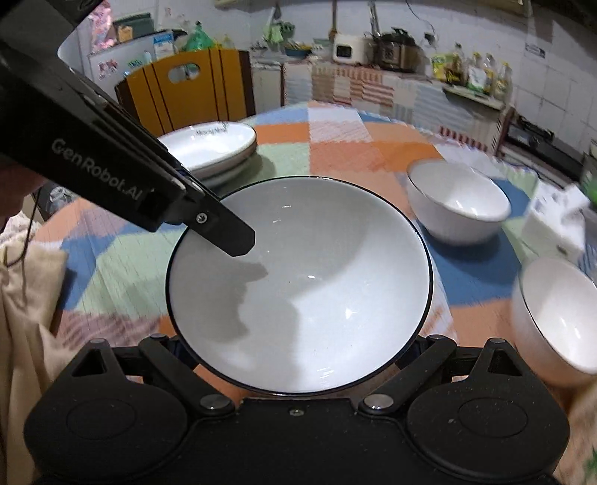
does the spot at column 365, row 45 exceed 0.54 m in distance from the camera
(Y/N)

Y

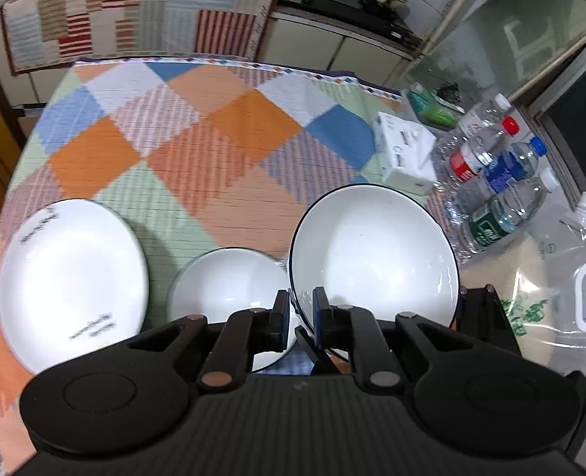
does the spot at column 92, row 228 exceed 0.19 m in distance from the camera
(Y/N)

Y

